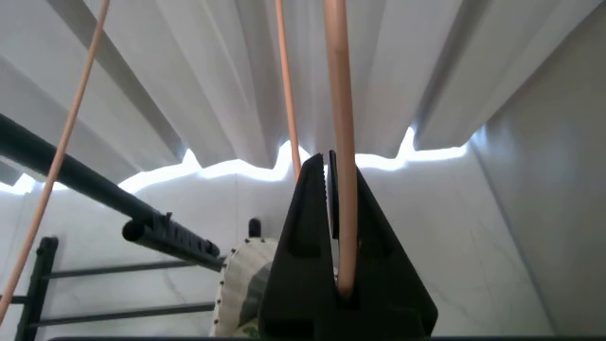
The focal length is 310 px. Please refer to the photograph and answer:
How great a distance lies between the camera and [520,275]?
98.5 centimetres

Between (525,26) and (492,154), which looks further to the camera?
(492,154)

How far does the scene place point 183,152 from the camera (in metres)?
1.026

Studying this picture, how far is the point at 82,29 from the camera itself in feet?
1.825

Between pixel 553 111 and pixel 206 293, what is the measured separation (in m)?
1.190

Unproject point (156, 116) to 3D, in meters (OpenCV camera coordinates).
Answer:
(-0.388, -0.147, 0.824)

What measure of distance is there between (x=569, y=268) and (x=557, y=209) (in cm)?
16.8

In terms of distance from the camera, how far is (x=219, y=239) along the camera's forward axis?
106.7cm

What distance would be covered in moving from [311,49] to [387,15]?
15.2 centimetres

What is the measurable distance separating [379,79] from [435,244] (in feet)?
2.080

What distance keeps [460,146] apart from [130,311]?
4.239ft

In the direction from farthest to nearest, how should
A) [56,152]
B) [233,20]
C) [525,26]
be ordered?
[525,26] > [233,20] > [56,152]

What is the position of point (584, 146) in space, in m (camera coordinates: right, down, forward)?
(0.750, -0.066, 0.789)

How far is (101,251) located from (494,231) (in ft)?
4.471

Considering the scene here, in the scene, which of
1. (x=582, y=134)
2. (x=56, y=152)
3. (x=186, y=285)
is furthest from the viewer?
(x=186, y=285)

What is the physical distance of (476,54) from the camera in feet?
2.293

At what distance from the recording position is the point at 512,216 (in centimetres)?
102.7

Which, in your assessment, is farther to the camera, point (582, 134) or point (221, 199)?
point (221, 199)

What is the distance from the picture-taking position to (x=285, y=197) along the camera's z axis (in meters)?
1.108

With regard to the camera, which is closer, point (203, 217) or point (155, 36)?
point (155, 36)

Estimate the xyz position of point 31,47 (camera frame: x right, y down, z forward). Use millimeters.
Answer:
(-502, -232, 565)

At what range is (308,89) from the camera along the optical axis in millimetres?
713

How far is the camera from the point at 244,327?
0.663 m
